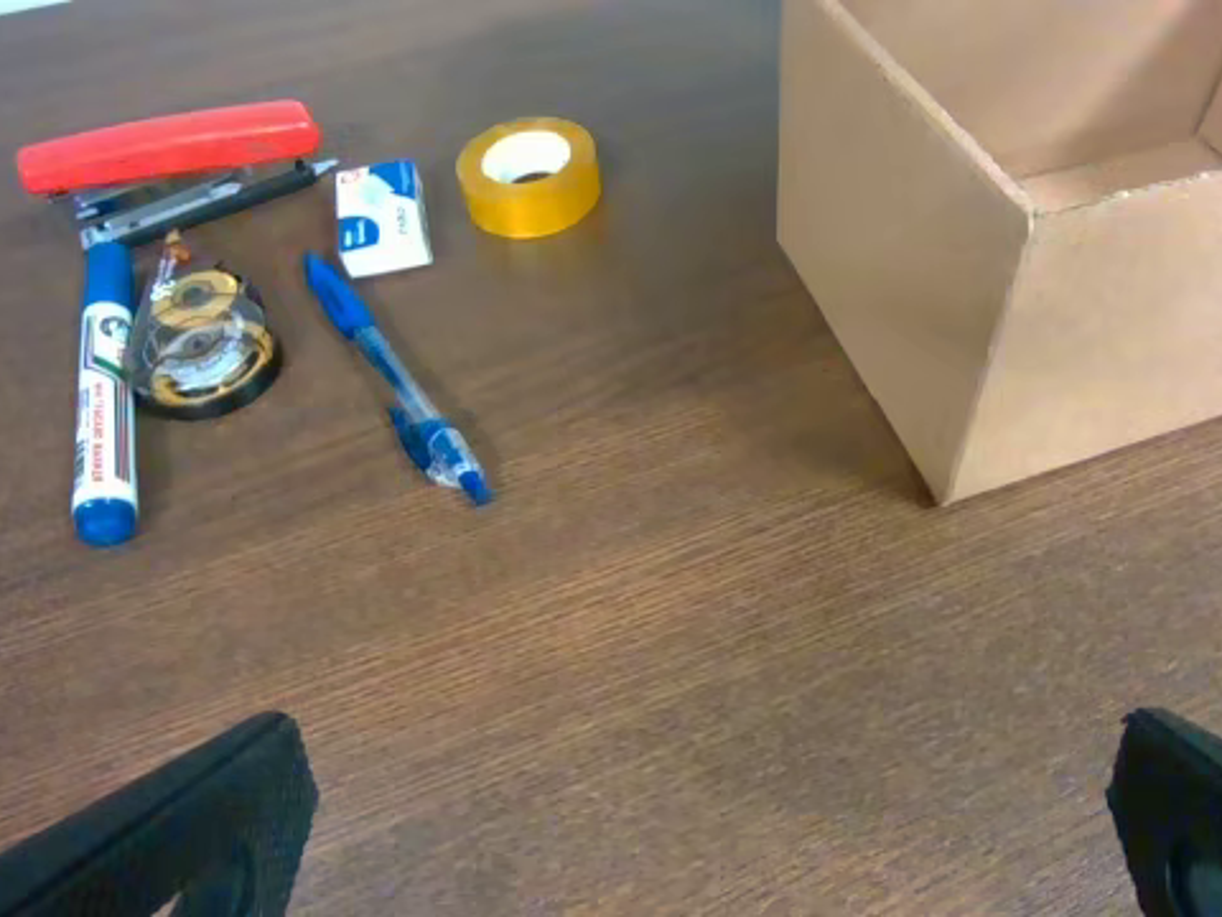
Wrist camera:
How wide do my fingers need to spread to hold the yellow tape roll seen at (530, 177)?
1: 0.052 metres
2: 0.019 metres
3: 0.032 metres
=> 1
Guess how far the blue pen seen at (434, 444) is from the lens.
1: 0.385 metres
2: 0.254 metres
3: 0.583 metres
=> 2
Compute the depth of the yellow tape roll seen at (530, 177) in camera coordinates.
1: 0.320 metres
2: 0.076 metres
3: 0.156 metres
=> 1
